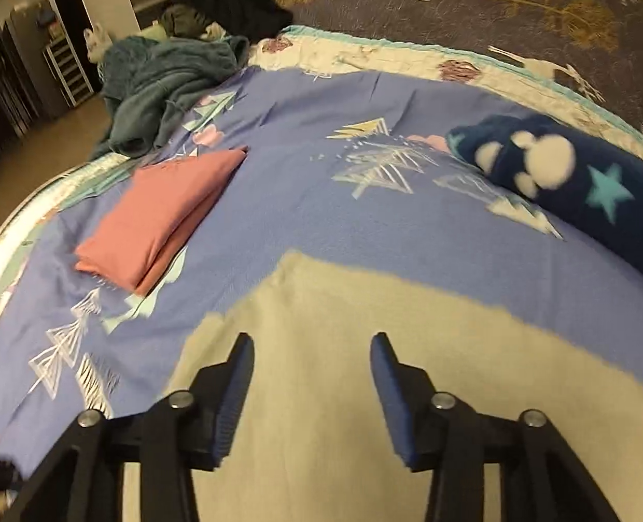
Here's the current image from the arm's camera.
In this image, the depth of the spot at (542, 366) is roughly 6 inches.
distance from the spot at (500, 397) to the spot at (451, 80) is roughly 23 inches
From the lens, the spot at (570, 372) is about 6 inches away.
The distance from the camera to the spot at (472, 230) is 10 inches.
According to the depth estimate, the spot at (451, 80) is 20 inches from the camera.
